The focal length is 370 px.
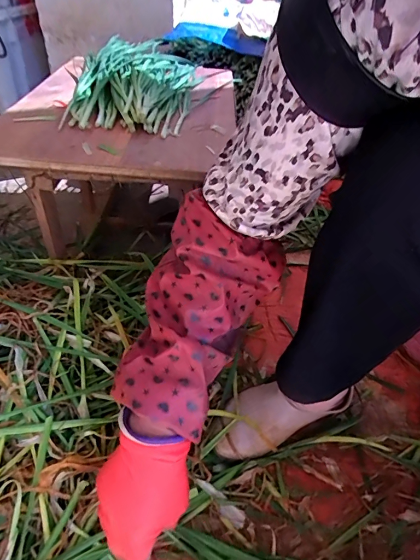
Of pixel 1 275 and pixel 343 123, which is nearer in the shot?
pixel 343 123

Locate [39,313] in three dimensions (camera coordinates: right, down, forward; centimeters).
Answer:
(-22.7, 4.5, 48.8)

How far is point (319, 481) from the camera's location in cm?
47.7

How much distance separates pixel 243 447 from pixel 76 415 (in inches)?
8.66

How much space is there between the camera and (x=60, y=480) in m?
0.418

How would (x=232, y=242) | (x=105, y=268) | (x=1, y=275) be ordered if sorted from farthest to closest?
(x=105, y=268) > (x=1, y=275) > (x=232, y=242)

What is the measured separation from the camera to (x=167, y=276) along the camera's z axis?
0.358m

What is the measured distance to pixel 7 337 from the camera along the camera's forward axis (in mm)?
468

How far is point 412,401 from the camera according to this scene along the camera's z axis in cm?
56.8

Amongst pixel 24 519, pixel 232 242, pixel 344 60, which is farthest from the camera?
pixel 24 519

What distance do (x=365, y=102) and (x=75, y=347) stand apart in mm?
442

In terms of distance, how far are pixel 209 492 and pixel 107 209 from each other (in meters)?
0.621

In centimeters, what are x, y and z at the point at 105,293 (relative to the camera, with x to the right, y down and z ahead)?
(-17.7, 2.4, 61.6)

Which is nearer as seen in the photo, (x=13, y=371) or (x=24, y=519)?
(x=24, y=519)

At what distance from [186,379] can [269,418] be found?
0.215 m

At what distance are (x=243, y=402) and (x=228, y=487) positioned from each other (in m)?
0.109

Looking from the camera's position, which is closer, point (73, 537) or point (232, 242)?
point (232, 242)

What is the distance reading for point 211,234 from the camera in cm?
34.5

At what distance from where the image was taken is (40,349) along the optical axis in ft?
1.566

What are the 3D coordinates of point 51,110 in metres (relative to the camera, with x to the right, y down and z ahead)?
(-0.260, -0.277, 0.598)

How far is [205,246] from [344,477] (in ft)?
1.234

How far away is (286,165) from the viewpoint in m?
0.284

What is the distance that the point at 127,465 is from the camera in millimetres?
322
